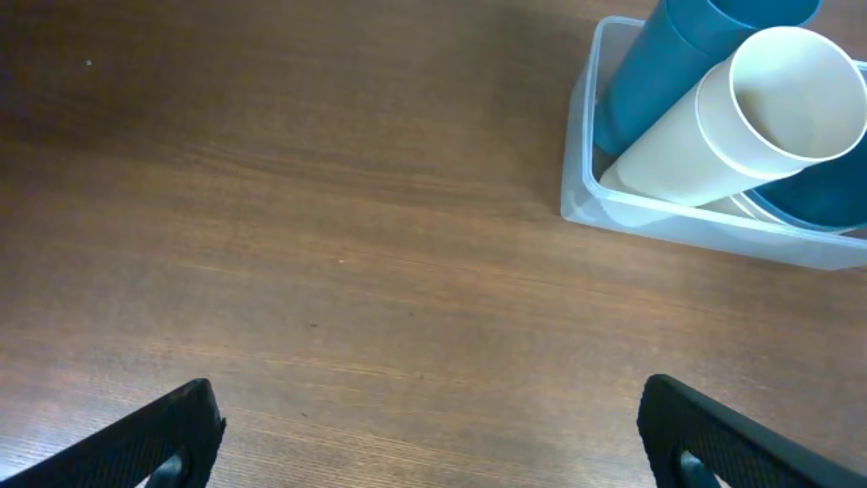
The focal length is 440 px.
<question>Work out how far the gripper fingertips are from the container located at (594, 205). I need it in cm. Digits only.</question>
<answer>33.2</answer>
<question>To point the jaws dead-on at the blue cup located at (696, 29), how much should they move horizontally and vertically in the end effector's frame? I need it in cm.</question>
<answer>right: 18.1, up: 7.4</answer>
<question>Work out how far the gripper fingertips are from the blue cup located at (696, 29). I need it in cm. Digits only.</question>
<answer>32.9</answer>
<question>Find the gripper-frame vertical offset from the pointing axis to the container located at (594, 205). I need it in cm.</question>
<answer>down: 6.7</answer>
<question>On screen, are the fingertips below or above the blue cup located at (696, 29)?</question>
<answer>below</answer>
